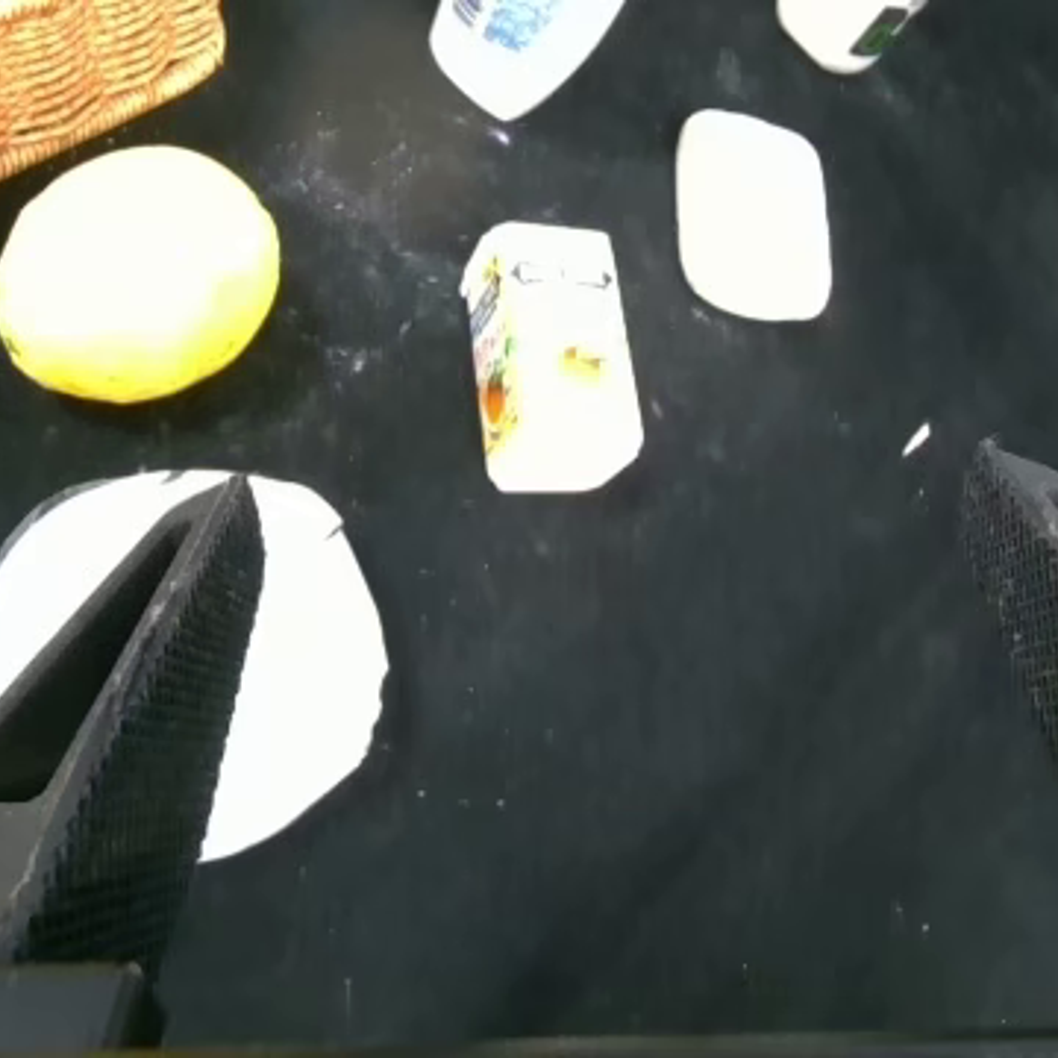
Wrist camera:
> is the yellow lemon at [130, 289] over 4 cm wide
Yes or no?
Yes.
